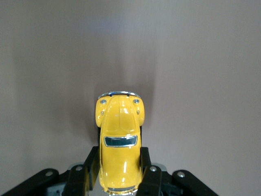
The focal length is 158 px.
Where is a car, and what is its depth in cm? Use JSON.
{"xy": [119, 142], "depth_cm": 14.1}
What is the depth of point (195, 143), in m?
0.182
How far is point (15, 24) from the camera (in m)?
0.143
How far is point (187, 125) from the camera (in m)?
0.177
